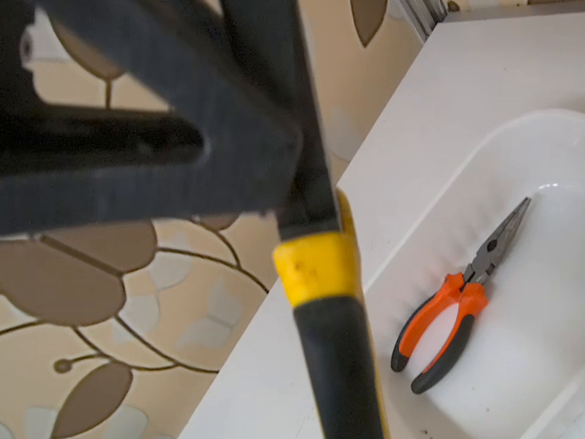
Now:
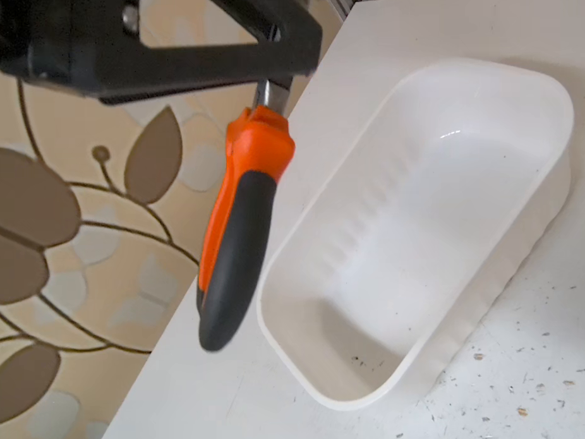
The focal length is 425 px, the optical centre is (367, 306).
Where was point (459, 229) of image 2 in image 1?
[549, 300]
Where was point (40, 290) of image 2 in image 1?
[117, 313]
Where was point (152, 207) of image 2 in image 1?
[223, 233]
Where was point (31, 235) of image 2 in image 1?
[112, 262]
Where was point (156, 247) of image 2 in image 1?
[225, 271]
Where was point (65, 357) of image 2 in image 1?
[137, 375]
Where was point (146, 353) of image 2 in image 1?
[212, 373]
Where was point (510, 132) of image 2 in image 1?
out of view
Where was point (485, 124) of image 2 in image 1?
out of view
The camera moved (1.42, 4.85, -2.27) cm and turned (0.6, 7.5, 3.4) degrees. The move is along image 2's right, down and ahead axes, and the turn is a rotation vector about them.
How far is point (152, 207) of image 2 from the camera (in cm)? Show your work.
Match in image 1: (223, 233)
Lens distortion: small, but non-square pixels can throw off triangulation
Depth by eye ≈ 53.3 cm
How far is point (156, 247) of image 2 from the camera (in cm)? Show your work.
Match in image 1: (225, 271)
Lens distortion: small
With the camera's turn undone = (225, 271) rotated by (-0.6, -7.5, -3.4) degrees = (158, 284)
Parallax in y = 284 - 247 = 37 px
Pixels from centre = 284 - 306 = -22 px
Depth = (focal length * move down - pixels from centre * move ahead) / parallax = (425 * 4.85 - (-22) * (-2.27)) / 37 = (2061.25 - 49.94) / 37 = 2011.31 / 37 = 54.4 cm
